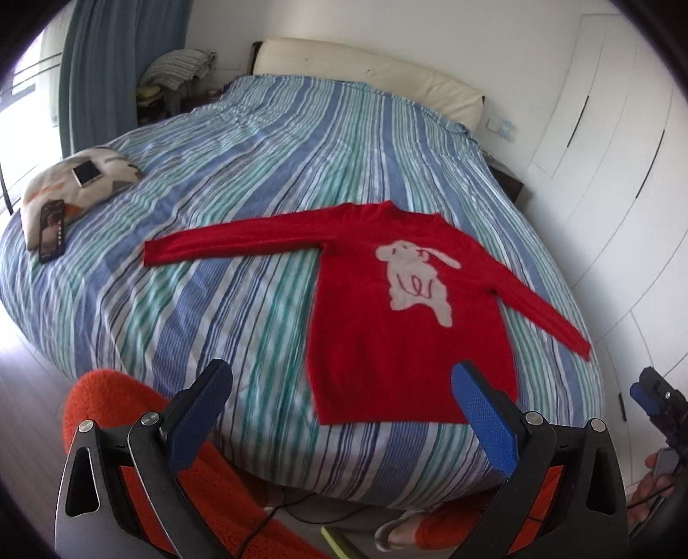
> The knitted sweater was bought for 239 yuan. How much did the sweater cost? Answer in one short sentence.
The sweater cost 239 yuan.
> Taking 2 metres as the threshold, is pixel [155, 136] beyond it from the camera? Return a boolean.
False
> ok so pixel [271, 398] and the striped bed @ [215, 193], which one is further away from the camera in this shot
The striped bed @ [215, 193]
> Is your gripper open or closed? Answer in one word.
Open
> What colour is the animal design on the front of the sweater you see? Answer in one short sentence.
The animal design is a pale, off-white colour.
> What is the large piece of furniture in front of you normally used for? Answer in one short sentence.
It is a bed, normally used for sleeping.
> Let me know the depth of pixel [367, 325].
0.367 metres
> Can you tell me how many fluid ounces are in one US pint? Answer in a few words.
16 US fluid ounces
